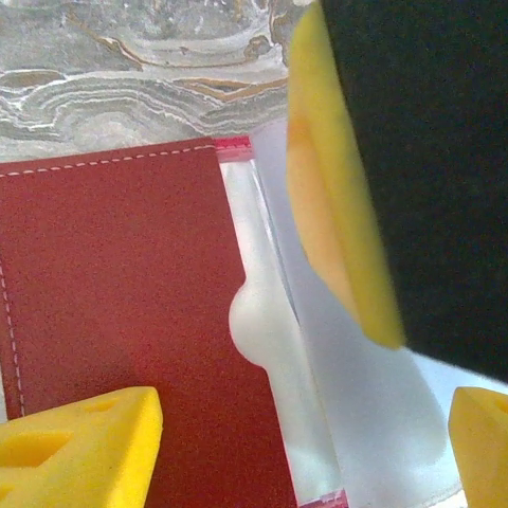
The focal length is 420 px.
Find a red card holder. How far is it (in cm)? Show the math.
Pixel: (114, 264)
Opposite edges: (0, 357), (228, 323)
Size in pixels = √((228 - 0)² + (357 - 323)²) = 231 px
Physical size ≈ 5.4 cm
Depth = focal length · physical size / size in pixels = 420 · 5.4 / 231 = 9.8 cm
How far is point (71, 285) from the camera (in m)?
0.101
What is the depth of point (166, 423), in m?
0.098
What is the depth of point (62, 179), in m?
0.106
